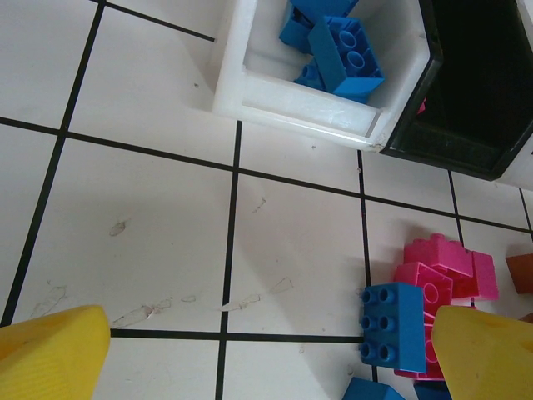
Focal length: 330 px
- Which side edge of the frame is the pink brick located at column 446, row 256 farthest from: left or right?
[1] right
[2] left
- [2] left
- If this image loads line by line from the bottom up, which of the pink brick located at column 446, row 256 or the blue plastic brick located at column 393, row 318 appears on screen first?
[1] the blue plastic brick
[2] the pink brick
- [1] the blue plastic brick
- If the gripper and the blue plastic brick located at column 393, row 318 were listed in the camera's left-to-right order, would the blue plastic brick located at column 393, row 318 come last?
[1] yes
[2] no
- [1] yes
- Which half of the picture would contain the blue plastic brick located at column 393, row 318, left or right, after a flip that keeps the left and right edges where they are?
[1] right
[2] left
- [1] right
